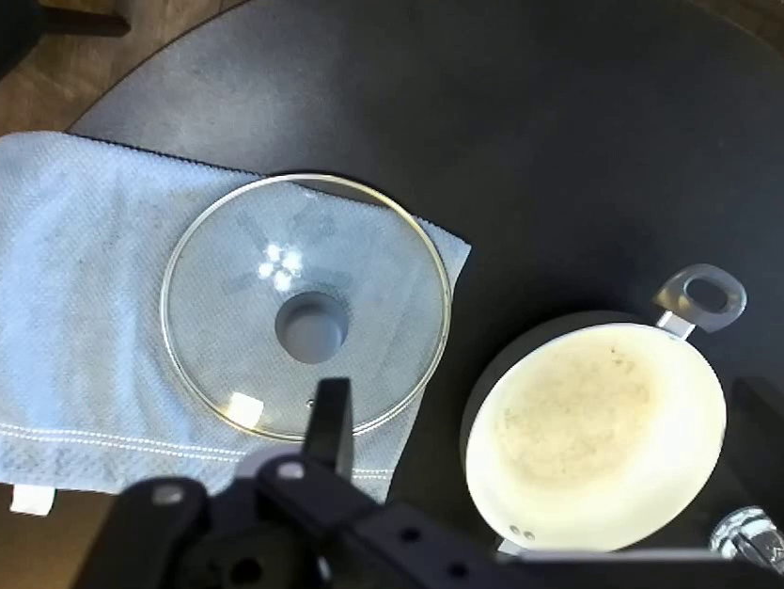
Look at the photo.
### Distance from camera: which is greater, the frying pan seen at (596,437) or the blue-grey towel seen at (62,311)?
The frying pan is the more distant one.

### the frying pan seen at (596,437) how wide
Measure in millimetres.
My estimate is 265 millimetres.

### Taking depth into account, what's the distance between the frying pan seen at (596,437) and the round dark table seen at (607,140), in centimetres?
About 31.2 centimetres.

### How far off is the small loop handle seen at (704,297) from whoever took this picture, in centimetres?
The depth is 67.3 centimetres.

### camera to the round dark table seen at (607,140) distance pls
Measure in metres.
0.629 metres.

